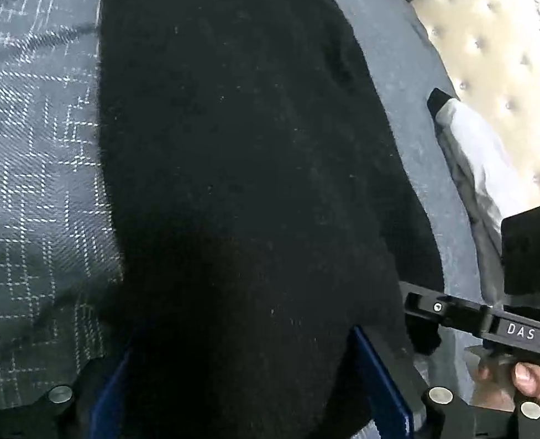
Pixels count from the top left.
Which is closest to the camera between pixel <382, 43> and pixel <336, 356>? pixel <336, 356>
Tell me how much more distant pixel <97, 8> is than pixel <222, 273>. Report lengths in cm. 3.8 cm
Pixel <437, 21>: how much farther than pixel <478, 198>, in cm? 29.9 cm
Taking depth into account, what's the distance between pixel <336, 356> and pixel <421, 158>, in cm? 38.9 cm
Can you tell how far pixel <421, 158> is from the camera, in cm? 42.4 cm
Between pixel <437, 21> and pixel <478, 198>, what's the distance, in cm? 63.2 cm
